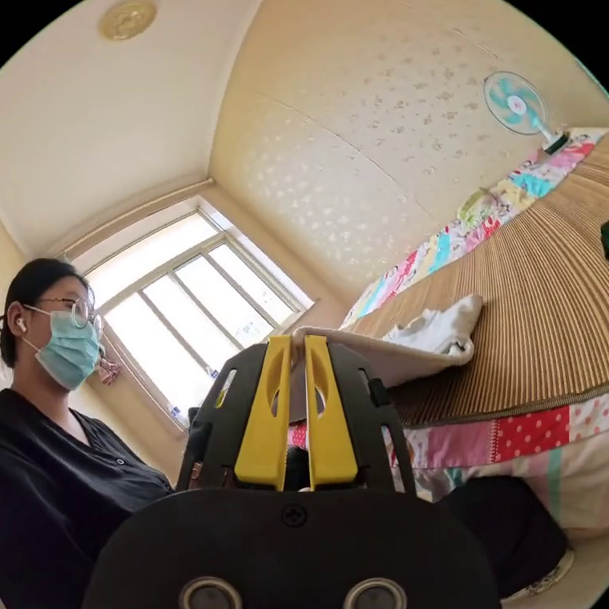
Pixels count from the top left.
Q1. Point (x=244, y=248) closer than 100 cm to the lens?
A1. no

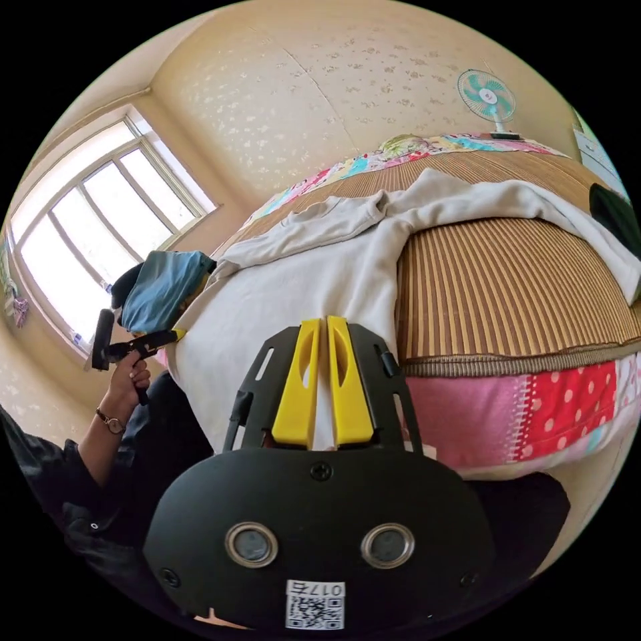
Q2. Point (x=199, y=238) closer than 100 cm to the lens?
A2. no

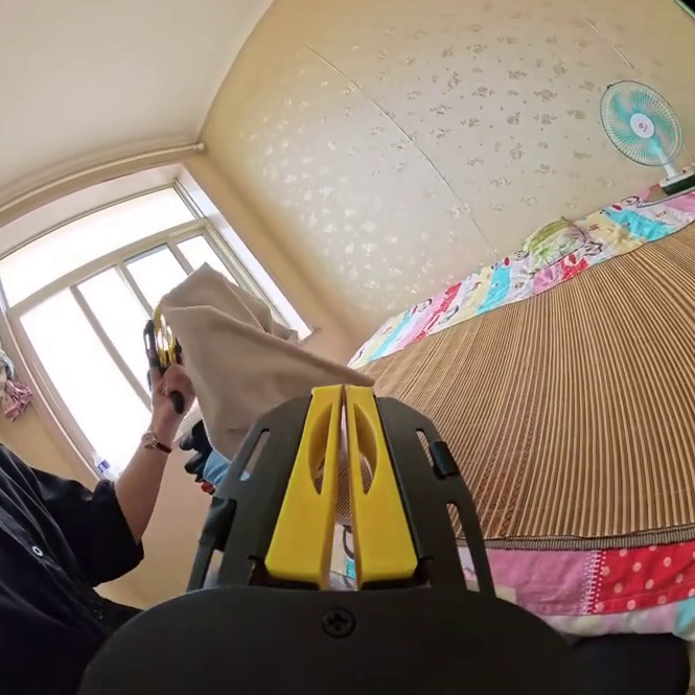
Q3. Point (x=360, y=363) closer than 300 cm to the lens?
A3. yes

